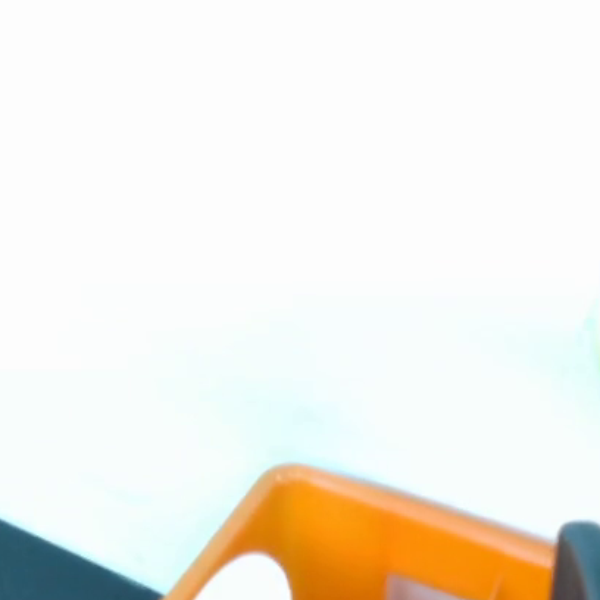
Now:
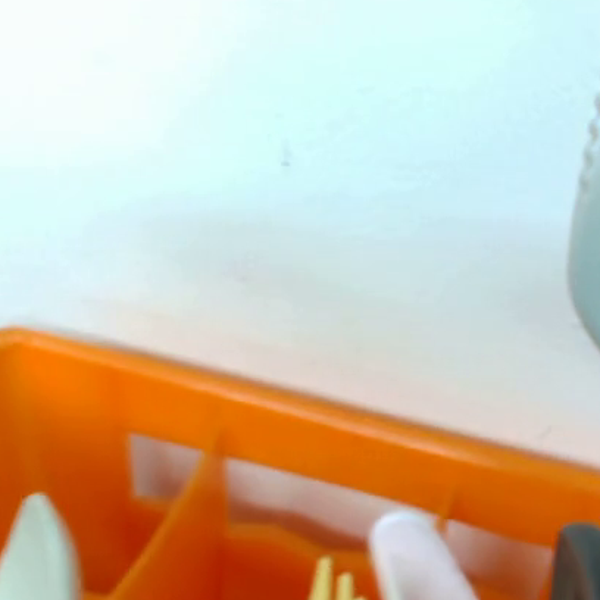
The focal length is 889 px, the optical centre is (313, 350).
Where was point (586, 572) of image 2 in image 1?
on the gripper
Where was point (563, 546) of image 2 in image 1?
on the gripper
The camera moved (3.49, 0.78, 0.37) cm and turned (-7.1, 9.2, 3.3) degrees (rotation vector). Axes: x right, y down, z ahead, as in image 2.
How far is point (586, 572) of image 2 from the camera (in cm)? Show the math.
Match in image 1: it moves with the camera, so can't triangulate
Estimated depth ≈ 10.0 cm
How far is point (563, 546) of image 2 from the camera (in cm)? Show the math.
Match in image 1: it moves with the camera, so can't triangulate
Estimated depth ≈ 11.2 cm
